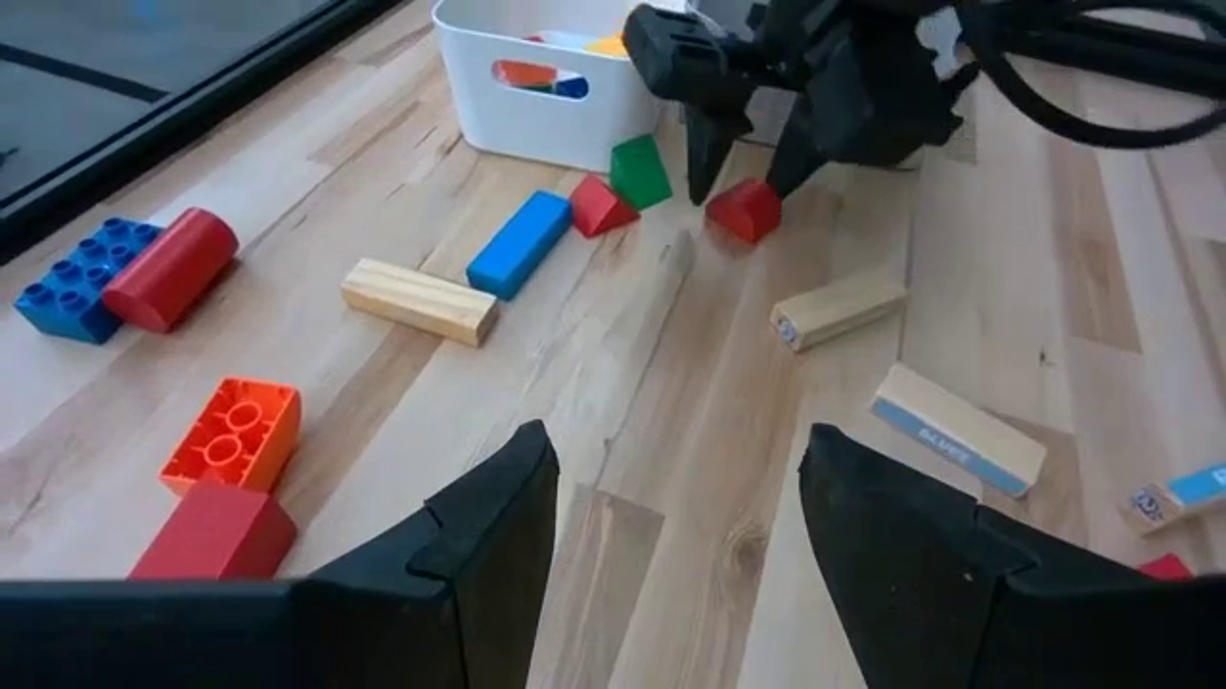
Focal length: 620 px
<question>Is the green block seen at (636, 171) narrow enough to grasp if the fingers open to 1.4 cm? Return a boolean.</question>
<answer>False</answer>
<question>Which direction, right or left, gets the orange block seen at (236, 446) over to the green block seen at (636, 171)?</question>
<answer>Right</answer>
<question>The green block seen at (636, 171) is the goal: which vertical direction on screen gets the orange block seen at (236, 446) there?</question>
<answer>Up</answer>
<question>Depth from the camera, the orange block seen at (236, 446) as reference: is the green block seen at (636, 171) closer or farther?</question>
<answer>Farther</answer>
